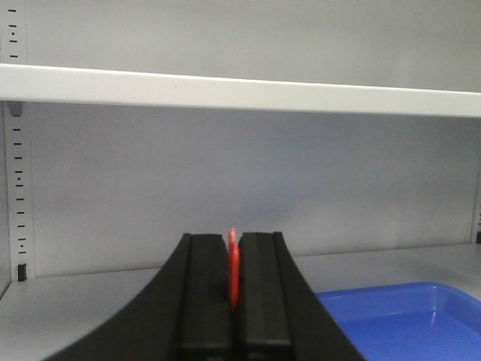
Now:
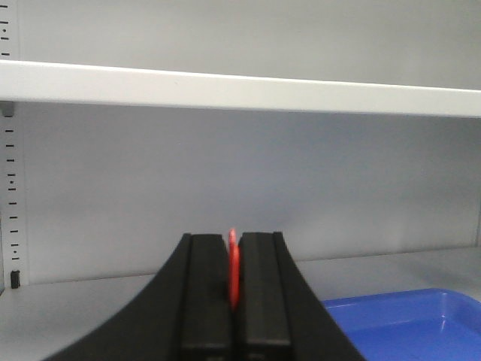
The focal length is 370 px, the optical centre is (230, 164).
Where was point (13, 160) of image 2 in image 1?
[21, 158]
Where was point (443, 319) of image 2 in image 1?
[434, 311]
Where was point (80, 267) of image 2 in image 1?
[84, 261]
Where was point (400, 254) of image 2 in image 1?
[394, 250]
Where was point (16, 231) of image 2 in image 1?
[23, 226]
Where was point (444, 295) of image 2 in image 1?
[435, 288]
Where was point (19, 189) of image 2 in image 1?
[25, 186]
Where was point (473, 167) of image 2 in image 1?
[466, 165]
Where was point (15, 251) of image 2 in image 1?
[22, 245]
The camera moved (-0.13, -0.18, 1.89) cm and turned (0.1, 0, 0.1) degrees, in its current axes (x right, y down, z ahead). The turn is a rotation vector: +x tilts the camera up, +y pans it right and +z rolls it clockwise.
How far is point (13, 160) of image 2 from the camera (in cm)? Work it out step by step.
In image 1: (21, 158)
Lens distortion: small
Corrected for the turn = (21, 158) rotated by (-0.1, 0, -0.1) degrees = (21, 159)
Parallax in x = 21 - 13 = 8 px, too small to triangulate
Depth by eye ≈ 50.0 cm
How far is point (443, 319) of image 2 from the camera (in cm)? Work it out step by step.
In image 1: (434, 311)
Lens distortion: small
Corrected for the turn = (434, 311) rotated by (-0.1, 0, -0.1) degrees = (434, 311)
Parallax in x = 434 - 443 = -9 px, too small to triangulate
Depth by eye ≈ 47.4 cm
